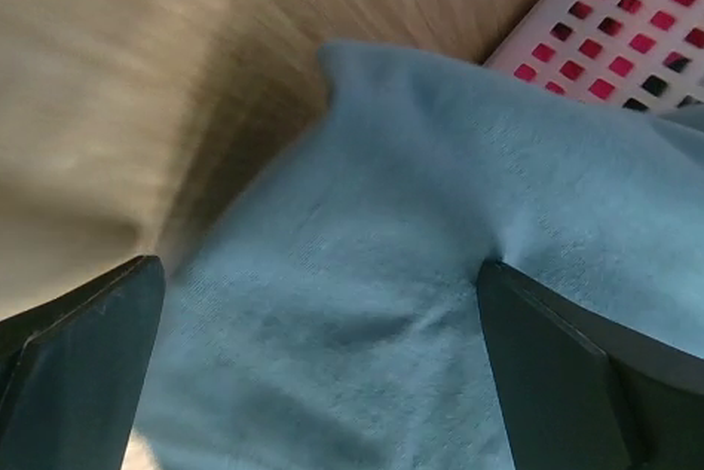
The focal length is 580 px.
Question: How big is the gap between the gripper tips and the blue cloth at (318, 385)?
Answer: 3.1cm

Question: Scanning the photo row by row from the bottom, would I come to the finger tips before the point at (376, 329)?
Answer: no

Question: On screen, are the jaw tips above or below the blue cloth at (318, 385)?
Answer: above

